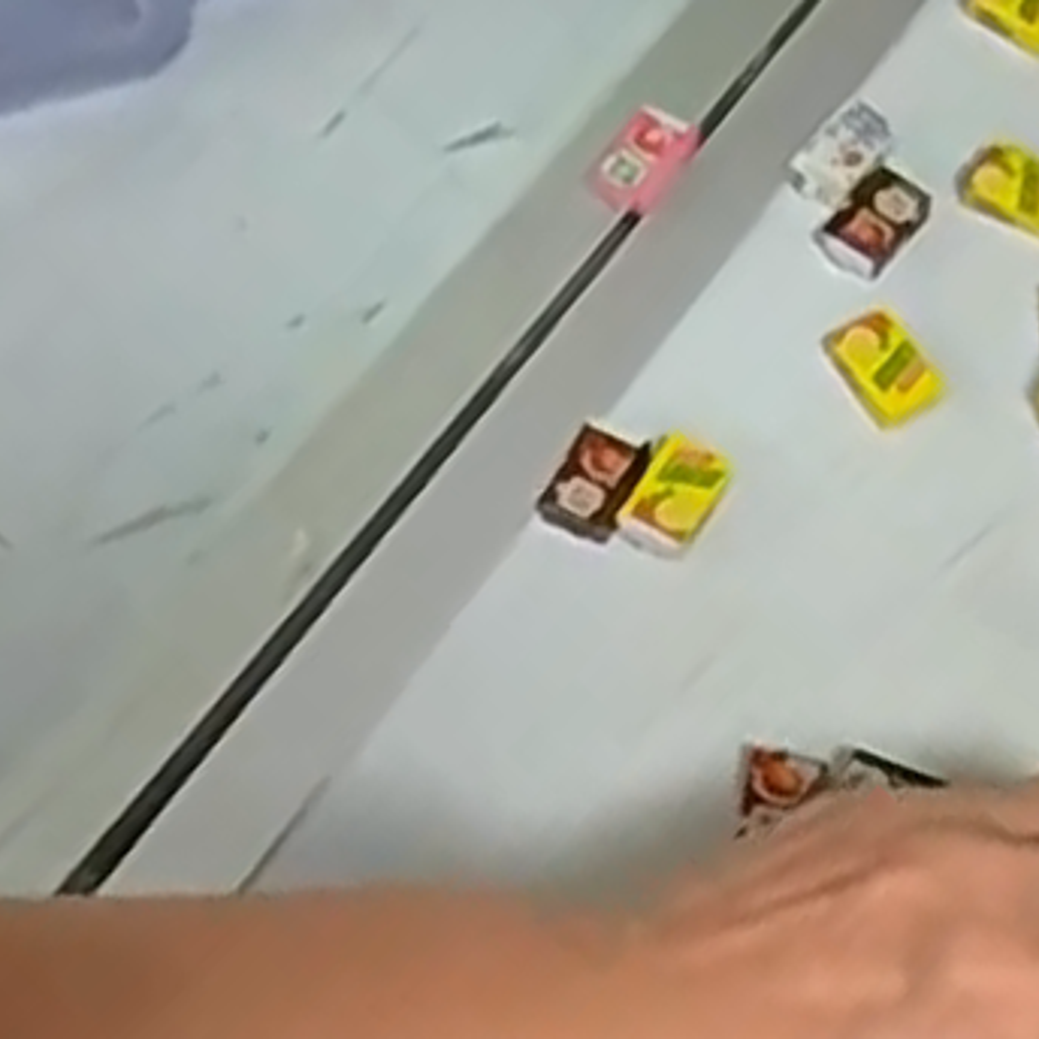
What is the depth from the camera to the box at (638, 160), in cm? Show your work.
Opposite edges: (677, 117), (607, 203)
Real size across the view: about 2.7 cm
Size in pixels = sqrt((677 - 607)^2 + (203 - 117)^2) = 111 px
Focal length: about 1940 px
Depth = focal length * real size / size in pixels = 1940 * 2.7 / 111 = 47.2 cm
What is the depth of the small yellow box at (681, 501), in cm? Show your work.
Opposite edges: (701, 441), (647, 550)
Real size across the view: about 2.7 cm
Size in pixels = sqrt((701 - 647)^2 + (550 - 441)^2) = 122 px
Depth = focal length * real size / size in pixels = 1940 * 2.7 / 122 = 42.9 cm
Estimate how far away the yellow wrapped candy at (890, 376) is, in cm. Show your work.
Opposite edges: (851, 319), (918, 414)
Real size across the view: about 2.7 cm
Size in pixels = sqrt((918 - 851)^2 + (414 - 319)^2) = 116 px
Depth = focal length * real size / size in pixels = 1940 * 2.7 / 116 = 45.2 cm
